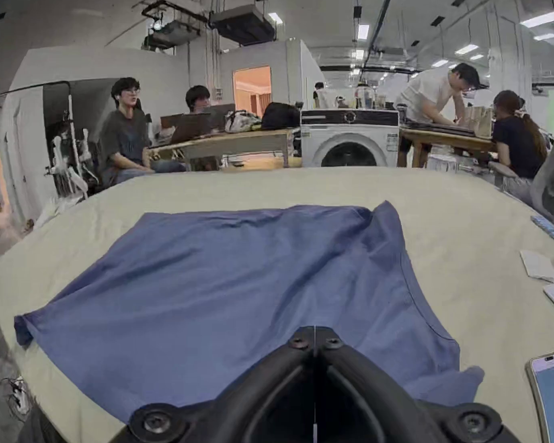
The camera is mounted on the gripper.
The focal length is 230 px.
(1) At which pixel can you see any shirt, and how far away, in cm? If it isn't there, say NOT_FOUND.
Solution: [239, 288], 30 cm
